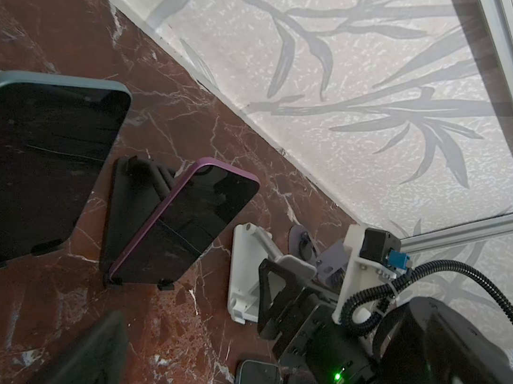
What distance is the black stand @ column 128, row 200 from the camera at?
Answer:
0.337m
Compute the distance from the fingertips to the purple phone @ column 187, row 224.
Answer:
0.199m
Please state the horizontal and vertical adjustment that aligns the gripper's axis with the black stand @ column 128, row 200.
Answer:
0.153m to the left, then 0.108m down
